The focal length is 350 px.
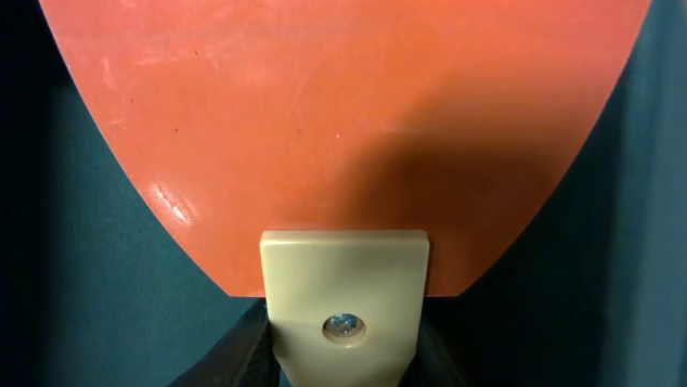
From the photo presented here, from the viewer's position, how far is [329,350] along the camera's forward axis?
3.07 inches

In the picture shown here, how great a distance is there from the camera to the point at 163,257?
0.390ft

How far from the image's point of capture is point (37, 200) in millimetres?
110

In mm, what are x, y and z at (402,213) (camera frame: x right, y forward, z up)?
(11, 67, -4)

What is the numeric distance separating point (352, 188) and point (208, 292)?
0.08m

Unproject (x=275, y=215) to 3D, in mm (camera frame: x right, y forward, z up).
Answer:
(-13, 68, -4)

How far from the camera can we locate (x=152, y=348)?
0.12 meters

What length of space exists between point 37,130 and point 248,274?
0.09m

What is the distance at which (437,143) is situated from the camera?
0.06m

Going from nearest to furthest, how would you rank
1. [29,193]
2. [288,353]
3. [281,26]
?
1. [281,26]
2. [288,353]
3. [29,193]

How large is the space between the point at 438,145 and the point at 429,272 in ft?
0.09

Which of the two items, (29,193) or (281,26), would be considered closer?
(281,26)

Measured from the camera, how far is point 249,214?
0.07 m

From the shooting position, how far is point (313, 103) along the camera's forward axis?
0.06m

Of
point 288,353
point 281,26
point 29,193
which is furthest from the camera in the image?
point 29,193

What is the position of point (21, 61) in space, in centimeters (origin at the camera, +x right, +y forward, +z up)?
(-9.9, 10.6, 4.0)

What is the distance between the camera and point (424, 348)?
2.79 inches

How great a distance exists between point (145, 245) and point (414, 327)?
0.09m

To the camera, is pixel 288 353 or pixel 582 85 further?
pixel 288 353

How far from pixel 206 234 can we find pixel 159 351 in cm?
8.1

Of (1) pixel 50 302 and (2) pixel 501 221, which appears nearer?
(2) pixel 501 221

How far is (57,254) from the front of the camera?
0.11 meters
